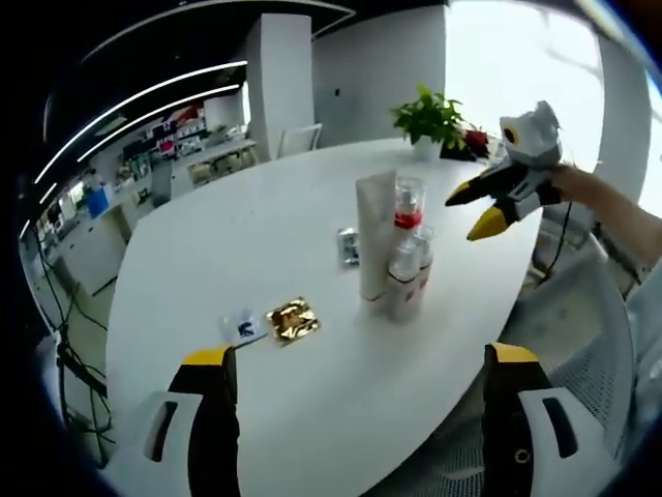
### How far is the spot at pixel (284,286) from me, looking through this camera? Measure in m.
Approximately 0.34m

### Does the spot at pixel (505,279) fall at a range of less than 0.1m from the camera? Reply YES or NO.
NO

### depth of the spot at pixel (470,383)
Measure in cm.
Approximately 20cm

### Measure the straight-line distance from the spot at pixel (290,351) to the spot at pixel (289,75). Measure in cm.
Approximately 281cm

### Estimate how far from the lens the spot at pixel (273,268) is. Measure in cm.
Approximately 37cm

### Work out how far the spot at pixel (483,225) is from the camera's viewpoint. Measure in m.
Approximately 0.21m

